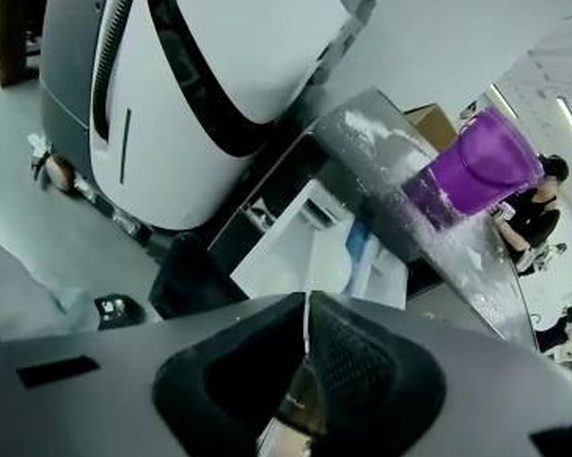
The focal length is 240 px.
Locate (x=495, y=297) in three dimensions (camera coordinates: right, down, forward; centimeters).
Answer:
(30.4, 11.8, 28.0)

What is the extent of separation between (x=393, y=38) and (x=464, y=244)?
146.5 cm

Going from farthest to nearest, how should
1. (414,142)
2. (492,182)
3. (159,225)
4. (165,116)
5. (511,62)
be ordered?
(511,62) > (159,225) > (414,142) > (165,116) > (492,182)

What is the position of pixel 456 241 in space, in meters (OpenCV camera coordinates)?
(0.236, 0.027, 0.289)

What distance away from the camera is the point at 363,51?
1189 millimetres

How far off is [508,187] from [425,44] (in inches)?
53.52

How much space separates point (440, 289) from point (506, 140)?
27.5 centimetres

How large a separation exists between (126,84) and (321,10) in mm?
371

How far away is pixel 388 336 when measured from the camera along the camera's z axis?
0.242ft

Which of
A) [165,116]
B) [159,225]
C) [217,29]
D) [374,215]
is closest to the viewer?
[374,215]

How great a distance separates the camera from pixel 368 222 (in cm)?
24.9

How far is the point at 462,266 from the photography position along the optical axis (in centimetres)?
25.9

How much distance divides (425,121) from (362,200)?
102.4 cm

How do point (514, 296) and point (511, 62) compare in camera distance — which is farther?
point (511, 62)

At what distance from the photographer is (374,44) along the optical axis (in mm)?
1137

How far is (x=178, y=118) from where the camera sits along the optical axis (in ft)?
1.299

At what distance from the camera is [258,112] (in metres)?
0.440

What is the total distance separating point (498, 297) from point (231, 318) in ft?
1.320

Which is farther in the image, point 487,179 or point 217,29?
point 487,179

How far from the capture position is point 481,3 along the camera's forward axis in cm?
70.7

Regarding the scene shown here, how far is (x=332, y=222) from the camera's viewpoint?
0.274m

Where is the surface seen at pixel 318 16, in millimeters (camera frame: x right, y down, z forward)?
(47, -344, 289)

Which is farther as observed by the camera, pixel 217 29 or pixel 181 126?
pixel 181 126
